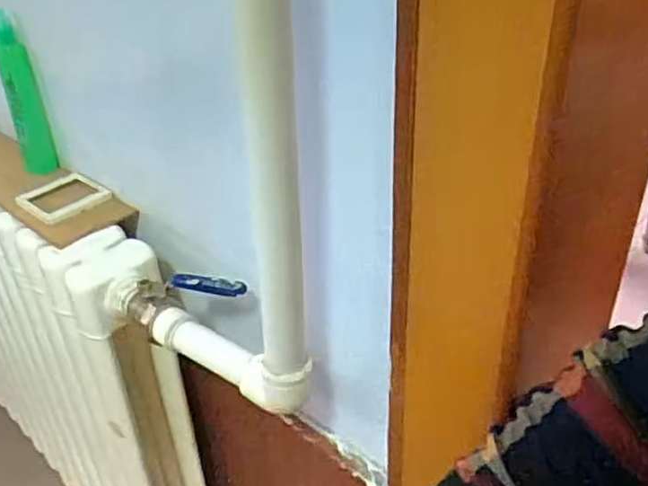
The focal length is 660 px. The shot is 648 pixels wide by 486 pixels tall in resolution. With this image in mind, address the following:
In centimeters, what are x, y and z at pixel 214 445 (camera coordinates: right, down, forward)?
(-15.2, 27.7, 89.1)

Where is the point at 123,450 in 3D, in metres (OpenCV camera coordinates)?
(-0.240, 0.248, 0.764)

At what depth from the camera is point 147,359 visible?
0.77 metres

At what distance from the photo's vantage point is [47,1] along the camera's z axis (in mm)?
607

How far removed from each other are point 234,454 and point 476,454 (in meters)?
0.56

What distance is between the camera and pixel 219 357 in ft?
1.87

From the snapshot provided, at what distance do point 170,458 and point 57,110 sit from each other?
1.658 feet

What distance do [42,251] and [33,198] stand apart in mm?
99

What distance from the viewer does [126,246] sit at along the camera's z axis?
2.227ft

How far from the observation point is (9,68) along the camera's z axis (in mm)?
729

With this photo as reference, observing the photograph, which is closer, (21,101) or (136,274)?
(136,274)

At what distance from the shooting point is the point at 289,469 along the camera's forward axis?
3.050 ft

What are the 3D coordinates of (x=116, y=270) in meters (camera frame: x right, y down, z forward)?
(-0.213, 0.028, 0.655)

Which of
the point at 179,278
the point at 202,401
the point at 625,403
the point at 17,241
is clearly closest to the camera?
the point at 625,403

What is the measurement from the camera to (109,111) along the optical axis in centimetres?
63.3

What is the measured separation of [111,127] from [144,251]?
0.13m

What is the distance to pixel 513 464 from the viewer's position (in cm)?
39.4

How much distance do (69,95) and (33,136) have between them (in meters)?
0.13

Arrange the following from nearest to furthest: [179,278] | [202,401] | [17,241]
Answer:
[179,278] → [17,241] → [202,401]

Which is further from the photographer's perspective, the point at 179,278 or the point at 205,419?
the point at 205,419

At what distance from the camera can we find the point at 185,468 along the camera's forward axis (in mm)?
912

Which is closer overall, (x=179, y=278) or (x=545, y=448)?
(x=545, y=448)

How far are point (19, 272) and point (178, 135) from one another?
289 mm
